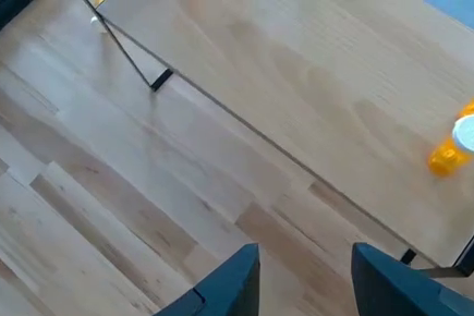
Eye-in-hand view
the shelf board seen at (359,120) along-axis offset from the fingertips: 21.2cm.
